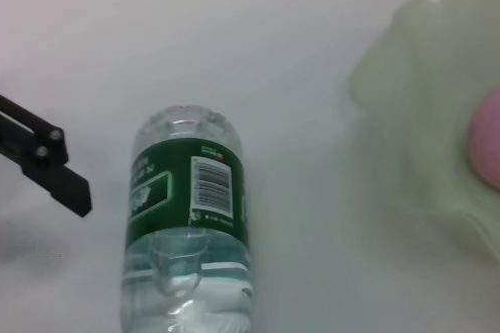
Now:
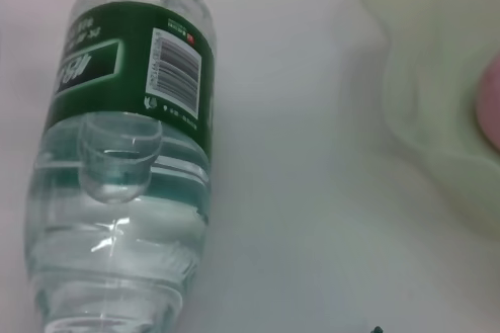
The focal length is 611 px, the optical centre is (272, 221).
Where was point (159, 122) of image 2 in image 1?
[204, 229]
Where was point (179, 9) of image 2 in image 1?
[209, 134]
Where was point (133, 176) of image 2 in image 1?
[191, 270]
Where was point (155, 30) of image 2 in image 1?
[193, 158]
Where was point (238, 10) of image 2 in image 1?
[261, 107]
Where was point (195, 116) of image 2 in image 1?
[231, 216]
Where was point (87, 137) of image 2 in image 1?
[155, 249]
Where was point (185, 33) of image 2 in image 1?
[216, 153]
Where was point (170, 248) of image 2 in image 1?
[225, 320]
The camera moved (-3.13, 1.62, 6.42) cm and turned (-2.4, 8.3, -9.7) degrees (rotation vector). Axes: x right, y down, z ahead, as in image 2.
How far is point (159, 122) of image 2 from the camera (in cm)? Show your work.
Same point in image 1: (204, 229)
Lens distortion: small
Corrected for the turn = (204, 229) rotated by (2.4, -8.3, 9.7) degrees = (114, 184)
Parallax in y = 184 - 122 = 62 px
Pixels from centre = 184 - 221 = -37 px
Depth = (focal length × move down - pixels from centre × move ahead) / parallax = (611 × 1.62 - (-37) × 6.42) / 62 = (989.82 - (-237.54)) / 62 = 1227.36 / 62 = 19.8 cm
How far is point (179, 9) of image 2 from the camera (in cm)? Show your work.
Same point in image 1: (209, 134)
Lens distortion: small
Corrected for the turn = (209, 134) rotated by (2.4, -8.3, 9.7) degrees = (136, 88)
Parallax in y = 88 - 9 = 79 px
Pixels from centre = 88 - 221 = -133 px
Depth = (focal length × move down - pixels from centre × move ahead) / parallax = (611 × 1.62 - (-133) × 6.42) / 79 = (989.82 - (-853.86)) / 79 = 1843.68 / 79 = 23.3 cm
